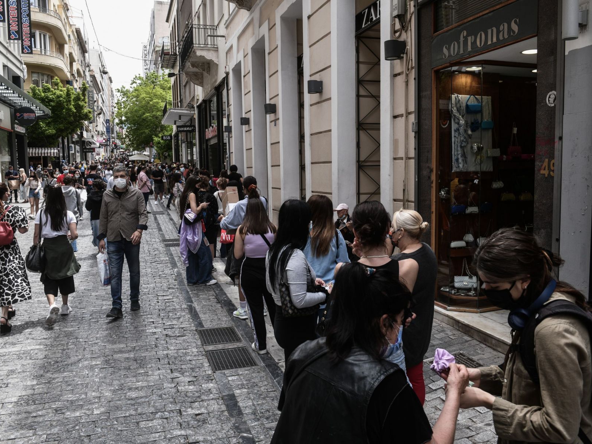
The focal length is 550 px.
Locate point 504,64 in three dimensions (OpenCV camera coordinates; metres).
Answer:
(2.75, -2.08, 7.16)

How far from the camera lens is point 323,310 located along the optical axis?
13.8 feet

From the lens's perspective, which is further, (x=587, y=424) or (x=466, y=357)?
(x=466, y=357)

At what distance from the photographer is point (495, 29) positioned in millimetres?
5990

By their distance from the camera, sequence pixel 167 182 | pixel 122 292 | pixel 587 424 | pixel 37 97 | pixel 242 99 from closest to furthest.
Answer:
pixel 587 424, pixel 122 292, pixel 242 99, pixel 167 182, pixel 37 97

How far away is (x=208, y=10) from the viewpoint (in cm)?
2297

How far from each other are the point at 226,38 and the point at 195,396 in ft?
57.4

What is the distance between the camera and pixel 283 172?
13600 millimetres

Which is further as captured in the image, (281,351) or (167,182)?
(167,182)

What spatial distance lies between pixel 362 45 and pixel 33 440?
8.09 m

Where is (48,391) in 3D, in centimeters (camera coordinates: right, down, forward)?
(-223, 153, 495)

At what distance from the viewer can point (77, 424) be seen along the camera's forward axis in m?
4.30

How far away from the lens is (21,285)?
6.91 m

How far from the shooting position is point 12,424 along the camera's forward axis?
433 cm

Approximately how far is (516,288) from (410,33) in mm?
6306

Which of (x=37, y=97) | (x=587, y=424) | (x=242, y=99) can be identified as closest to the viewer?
(x=587, y=424)

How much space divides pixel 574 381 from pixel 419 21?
6481 mm

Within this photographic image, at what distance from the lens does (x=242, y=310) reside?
23.9 ft

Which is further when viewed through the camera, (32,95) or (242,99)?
(32,95)

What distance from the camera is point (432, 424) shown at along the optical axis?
423cm

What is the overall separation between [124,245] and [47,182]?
12.8m

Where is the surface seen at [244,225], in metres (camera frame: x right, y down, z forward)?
(-0.53, 0.03, 5.67)

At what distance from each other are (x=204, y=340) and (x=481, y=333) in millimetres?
3130
